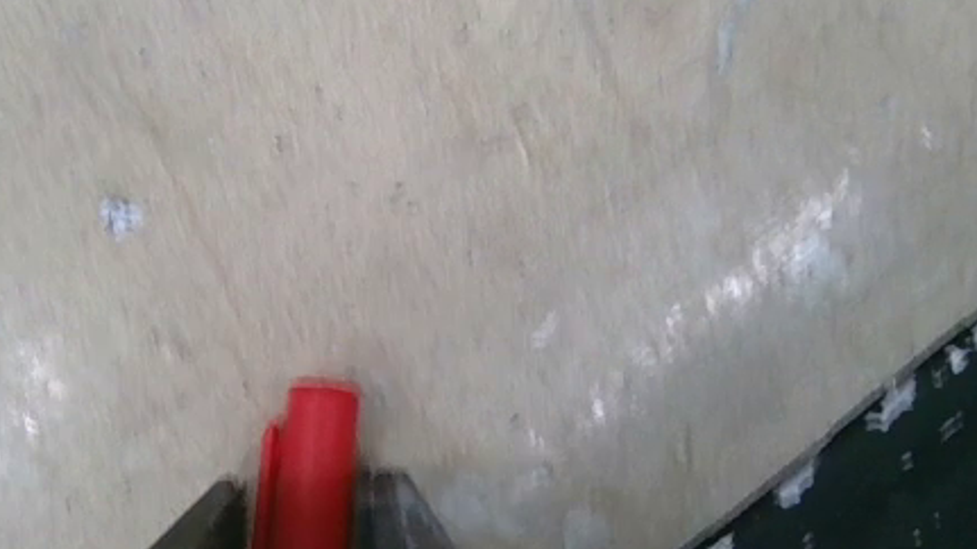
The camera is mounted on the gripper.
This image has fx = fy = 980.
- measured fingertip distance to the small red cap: 0.7 cm
